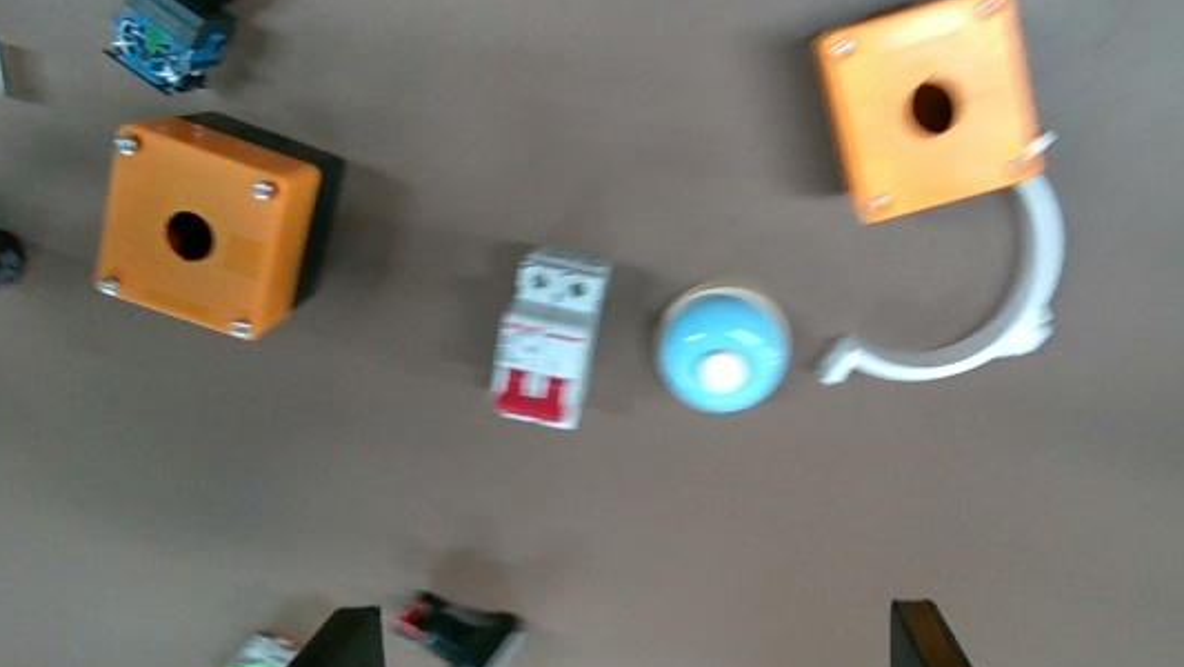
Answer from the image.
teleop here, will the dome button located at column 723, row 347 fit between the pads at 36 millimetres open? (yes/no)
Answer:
no
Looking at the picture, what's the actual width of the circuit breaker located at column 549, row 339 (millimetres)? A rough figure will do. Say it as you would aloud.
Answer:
forty-two millimetres
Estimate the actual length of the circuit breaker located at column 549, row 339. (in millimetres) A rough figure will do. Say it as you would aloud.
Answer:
eighty millimetres
